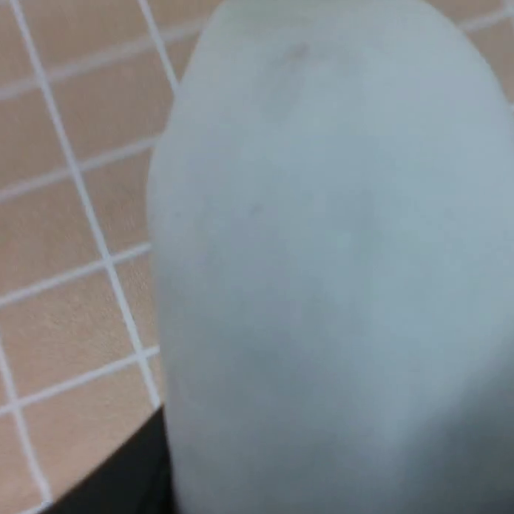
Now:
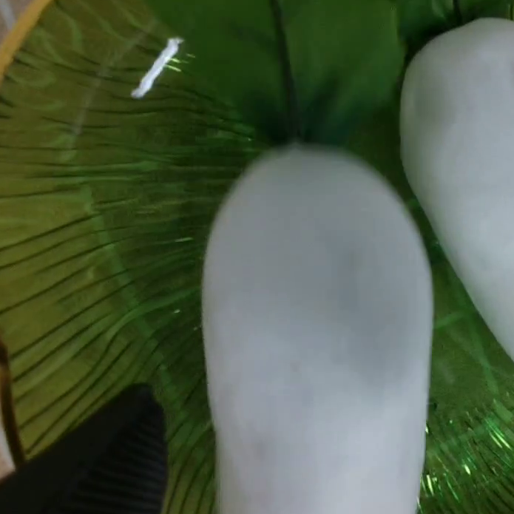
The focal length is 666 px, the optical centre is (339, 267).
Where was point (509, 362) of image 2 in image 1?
out of view
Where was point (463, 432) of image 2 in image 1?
out of view
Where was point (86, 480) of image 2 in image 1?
on the gripper
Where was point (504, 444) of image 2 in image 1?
out of view
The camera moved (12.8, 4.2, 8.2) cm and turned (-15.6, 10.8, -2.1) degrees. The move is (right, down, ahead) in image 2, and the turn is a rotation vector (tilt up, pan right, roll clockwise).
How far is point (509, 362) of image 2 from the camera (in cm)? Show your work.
In image 1: out of view, so can't triangulate
Estimated depth ~ 21.8 cm
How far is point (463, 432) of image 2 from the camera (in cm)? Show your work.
In image 1: out of view, so can't triangulate
Estimated depth ~ 21.6 cm
